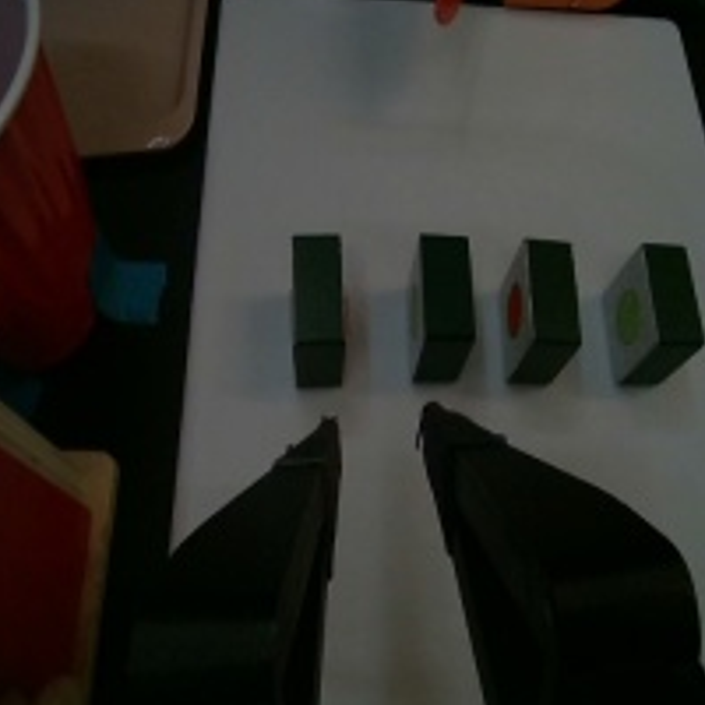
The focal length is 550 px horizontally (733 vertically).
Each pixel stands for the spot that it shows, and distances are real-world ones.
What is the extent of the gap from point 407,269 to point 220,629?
19.5cm

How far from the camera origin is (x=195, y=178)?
26.4 cm

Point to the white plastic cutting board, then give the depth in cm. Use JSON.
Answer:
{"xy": [378, 146], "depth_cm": 27.3}

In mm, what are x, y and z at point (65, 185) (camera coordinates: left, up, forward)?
(101, 44, 193)

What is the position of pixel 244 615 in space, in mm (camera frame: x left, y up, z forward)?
(14, -26, 72)

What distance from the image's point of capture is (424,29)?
299 mm

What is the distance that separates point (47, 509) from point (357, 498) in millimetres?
109

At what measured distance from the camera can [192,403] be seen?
22.9cm

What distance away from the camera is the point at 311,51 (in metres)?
0.290

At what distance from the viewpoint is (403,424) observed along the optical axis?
230 millimetres

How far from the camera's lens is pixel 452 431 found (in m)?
0.122

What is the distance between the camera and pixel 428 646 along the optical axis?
0.205 m

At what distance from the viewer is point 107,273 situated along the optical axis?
0.790 ft

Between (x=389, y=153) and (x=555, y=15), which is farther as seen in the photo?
(x=555, y=15)

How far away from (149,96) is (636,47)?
0.268 metres

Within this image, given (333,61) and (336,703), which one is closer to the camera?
(336,703)

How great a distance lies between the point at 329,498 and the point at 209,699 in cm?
5.5

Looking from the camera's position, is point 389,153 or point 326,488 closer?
point 326,488

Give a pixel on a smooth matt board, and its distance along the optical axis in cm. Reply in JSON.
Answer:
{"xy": [449, 146], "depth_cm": 27.5}
